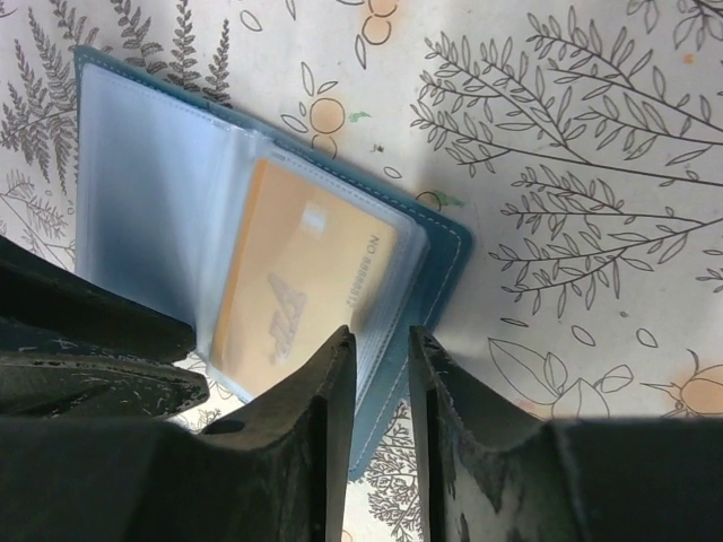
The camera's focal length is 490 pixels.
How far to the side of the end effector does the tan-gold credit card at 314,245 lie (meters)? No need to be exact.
left by 0.02 meters
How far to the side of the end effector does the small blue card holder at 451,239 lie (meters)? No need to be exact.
right by 0.02 meters
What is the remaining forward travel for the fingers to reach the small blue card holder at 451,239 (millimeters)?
18 millimeters
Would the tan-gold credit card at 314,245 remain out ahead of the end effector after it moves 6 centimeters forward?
no
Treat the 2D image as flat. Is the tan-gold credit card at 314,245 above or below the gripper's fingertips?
above
